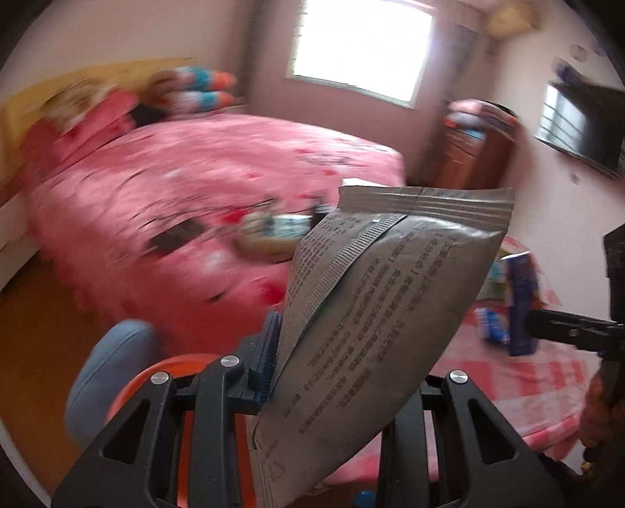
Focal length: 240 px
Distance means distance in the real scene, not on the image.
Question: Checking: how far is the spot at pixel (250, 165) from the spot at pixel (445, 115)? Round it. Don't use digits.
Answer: two hundred forty-three centimetres

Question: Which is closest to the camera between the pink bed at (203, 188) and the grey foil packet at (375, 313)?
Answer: the grey foil packet

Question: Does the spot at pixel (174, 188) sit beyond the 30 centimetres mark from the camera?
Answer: yep

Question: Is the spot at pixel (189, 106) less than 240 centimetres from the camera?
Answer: yep

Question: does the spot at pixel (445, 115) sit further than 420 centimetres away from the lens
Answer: nope

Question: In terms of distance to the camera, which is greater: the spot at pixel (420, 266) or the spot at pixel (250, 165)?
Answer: the spot at pixel (250, 165)

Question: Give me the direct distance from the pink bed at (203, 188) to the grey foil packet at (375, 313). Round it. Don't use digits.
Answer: sixty-seven centimetres

